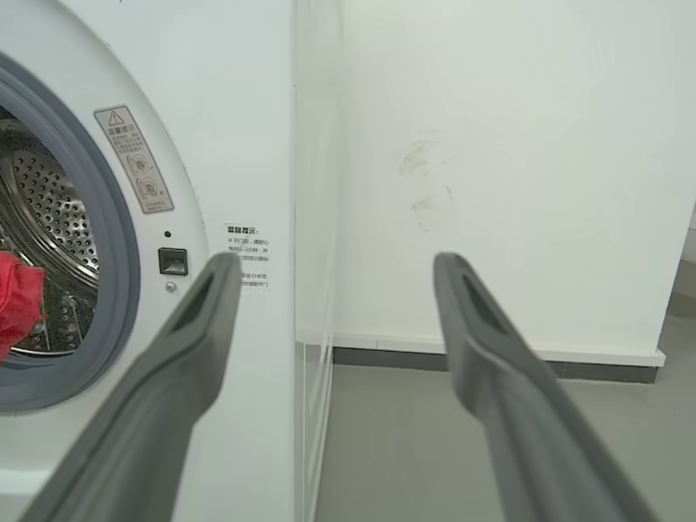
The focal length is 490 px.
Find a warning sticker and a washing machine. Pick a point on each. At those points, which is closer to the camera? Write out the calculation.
Warning sticker: at (117, 122), depth ≈ 35.6 cm
Washing machine: at (87, 27), depth ≈ 32.2 cm
Compare the depths: 32.2 < 35.6
Closer: washing machine
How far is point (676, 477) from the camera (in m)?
0.796
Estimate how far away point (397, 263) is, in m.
1.019
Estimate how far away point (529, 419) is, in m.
0.073
